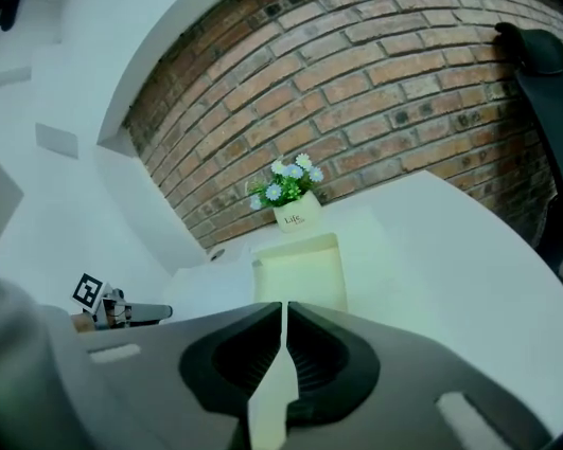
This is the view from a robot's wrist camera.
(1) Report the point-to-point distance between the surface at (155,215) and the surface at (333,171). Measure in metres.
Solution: ~0.696 m
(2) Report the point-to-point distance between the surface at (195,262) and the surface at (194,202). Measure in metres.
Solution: ~0.275 m
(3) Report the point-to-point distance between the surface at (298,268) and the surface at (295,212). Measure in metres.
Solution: ~0.148 m
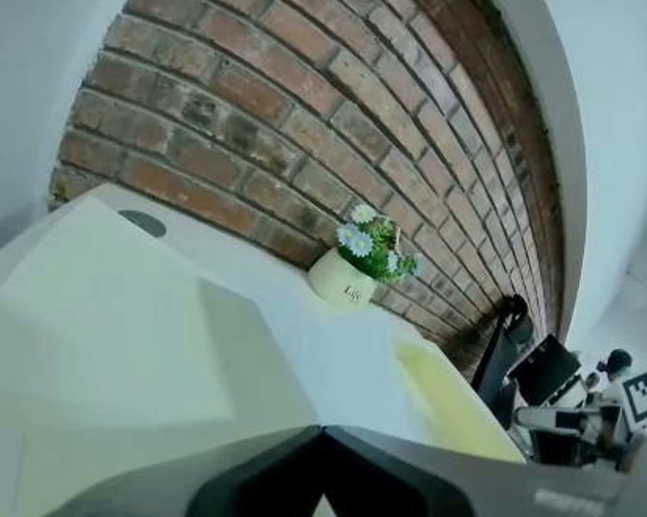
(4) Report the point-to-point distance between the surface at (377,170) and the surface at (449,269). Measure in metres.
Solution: ~0.385 m
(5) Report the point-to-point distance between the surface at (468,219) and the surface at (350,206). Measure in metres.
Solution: ~0.346 m
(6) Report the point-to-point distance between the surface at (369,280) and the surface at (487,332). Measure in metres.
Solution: ~0.949 m
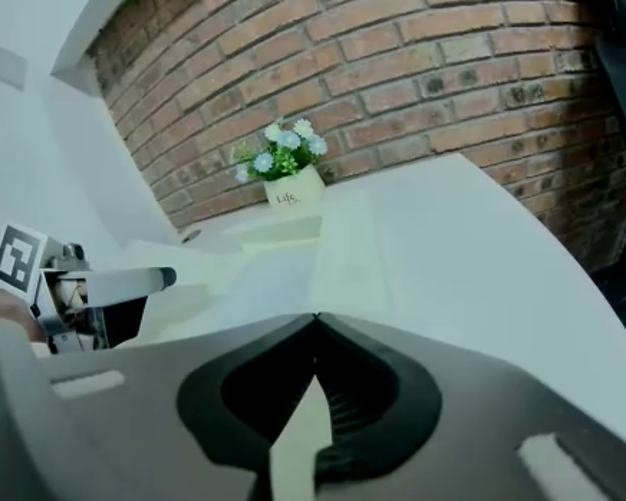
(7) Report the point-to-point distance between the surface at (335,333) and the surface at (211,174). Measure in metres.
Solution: ~0.583 m
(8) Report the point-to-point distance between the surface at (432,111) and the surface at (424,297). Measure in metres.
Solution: ~0.378 m
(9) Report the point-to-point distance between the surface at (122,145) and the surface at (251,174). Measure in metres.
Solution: ~0.554 m
